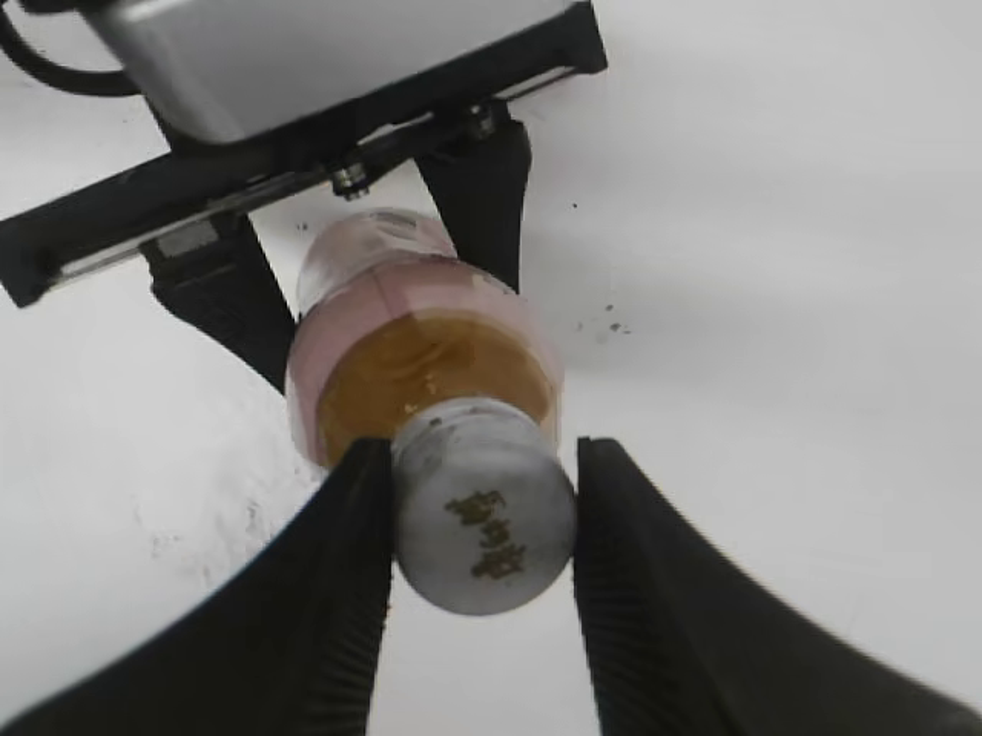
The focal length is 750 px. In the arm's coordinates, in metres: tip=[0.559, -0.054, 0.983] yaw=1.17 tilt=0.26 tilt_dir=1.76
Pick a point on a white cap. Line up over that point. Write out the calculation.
White cap: at (487, 508)
Spot straight below the gripper: (487, 497)
Gap right in the image ≈ -0.002 m
Gap up in the image ≈ 0.003 m
Image right, in the arm's axes = (cos(yaw), sin(yaw)) = (cos(1.17), sin(1.17)) = (0.390, 0.921)
Image up, in the arm's axes = (-sin(yaw), cos(yaw)) = (-0.921, 0.390)
Move = gap right × image right + gap up × image up = -0.002 × (0.390, 0.921) + 0.003 × (-0.921, 0.390) = (-0.004, -0.001) m
New position = tip + move = (0.559, -0.054) + (-0.004, -0.001) = (0.555, -0.055) m
Length of the move = √((-0.004)² + (-0.001)²) = 0.004 m
Lined up before moving (within 0.02 m)? 0.004 < 0.02, so yes
